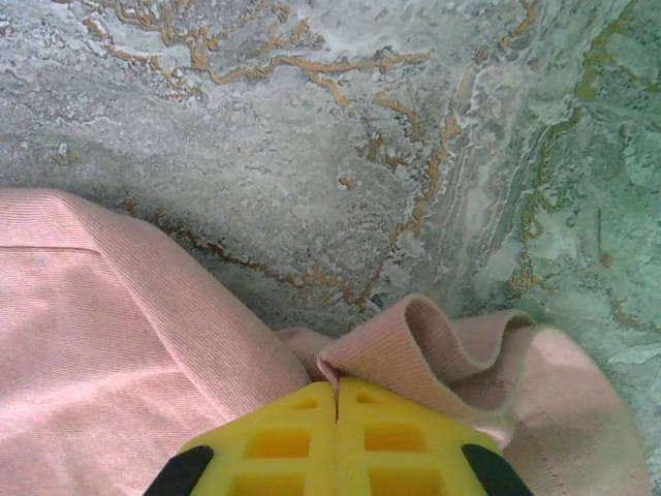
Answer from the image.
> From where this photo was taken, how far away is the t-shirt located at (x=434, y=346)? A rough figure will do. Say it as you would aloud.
nine centimetres
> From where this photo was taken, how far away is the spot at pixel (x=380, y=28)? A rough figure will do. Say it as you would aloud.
ten centimetres
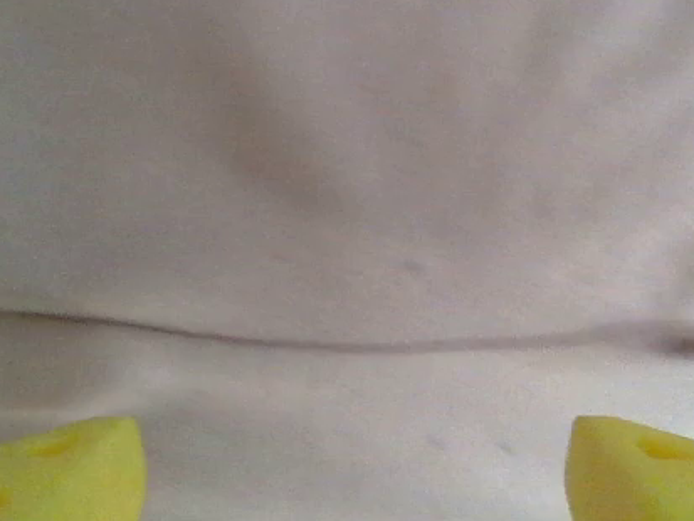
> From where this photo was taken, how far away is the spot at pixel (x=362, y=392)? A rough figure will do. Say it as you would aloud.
thirteen centimetres
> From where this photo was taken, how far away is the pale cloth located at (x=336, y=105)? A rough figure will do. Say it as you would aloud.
eleven centimetres
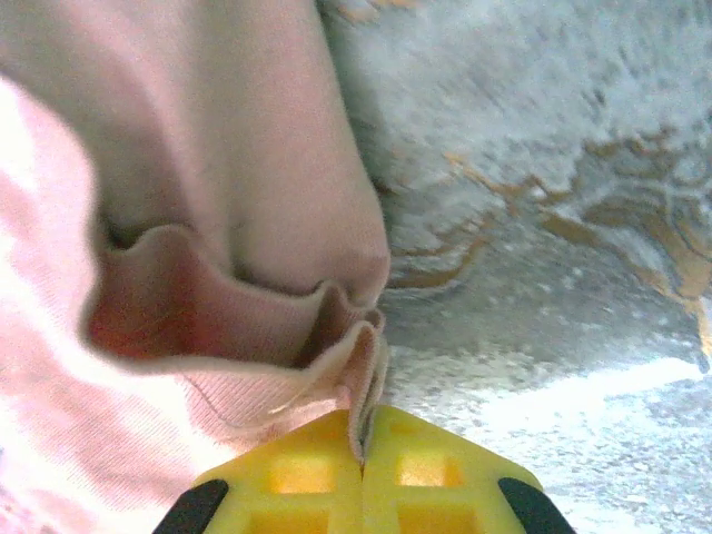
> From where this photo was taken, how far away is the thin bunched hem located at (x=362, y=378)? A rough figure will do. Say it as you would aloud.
eight centimetres
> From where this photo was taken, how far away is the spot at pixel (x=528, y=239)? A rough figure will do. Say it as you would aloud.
eight centimetres
